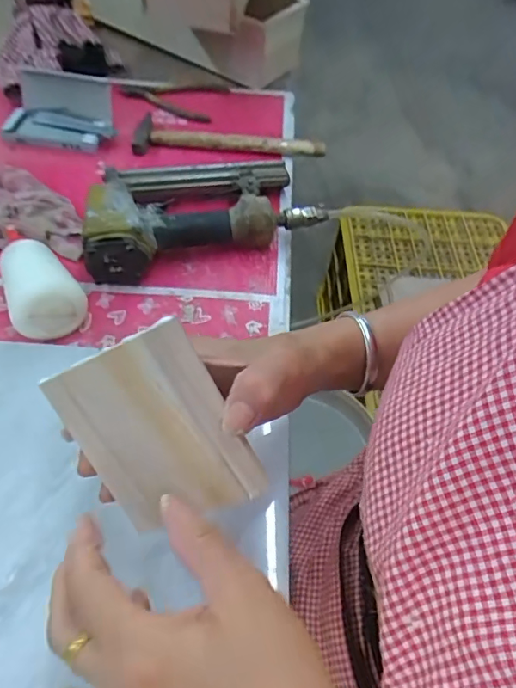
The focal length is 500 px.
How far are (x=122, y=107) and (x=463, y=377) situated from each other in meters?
0.633

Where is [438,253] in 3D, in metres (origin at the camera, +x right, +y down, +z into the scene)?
(0.410, -0.206, 1.138)

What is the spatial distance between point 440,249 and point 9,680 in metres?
1.102

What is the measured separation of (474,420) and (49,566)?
11.78 inches

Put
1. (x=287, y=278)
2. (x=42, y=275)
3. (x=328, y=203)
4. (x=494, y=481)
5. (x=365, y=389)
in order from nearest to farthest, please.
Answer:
(x=494, y=481) → (x=365, y=389) → (x=42, y=275) → (x=287, y=278) → (x=328, y=203)

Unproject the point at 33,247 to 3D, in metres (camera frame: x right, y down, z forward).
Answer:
(-0.213, -0.091, 0.473)

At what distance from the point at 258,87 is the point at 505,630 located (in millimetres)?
776

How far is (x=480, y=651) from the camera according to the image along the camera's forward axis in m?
0.160

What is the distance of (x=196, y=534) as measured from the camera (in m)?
0.239

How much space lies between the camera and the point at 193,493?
0.282 meters

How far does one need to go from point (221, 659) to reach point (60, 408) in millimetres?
153

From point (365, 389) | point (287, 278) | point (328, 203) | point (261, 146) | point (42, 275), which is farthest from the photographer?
point (328, 203)

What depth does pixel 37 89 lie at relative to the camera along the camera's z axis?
66.8 cm

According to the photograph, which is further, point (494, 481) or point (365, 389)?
point (365, 389)

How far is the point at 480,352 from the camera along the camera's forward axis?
20.9cm

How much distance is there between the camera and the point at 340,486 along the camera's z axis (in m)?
0.416

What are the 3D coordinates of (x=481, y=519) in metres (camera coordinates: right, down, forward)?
(0.080, 0.063, 0.180)

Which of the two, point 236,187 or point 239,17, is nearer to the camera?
point 236,187

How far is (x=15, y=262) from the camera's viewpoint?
45.1 cm

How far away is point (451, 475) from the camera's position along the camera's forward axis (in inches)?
7.24

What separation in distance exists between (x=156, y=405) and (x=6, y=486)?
180 millimetres

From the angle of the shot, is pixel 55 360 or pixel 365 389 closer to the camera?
pixel 365 389

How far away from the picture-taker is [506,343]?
7.78 inches
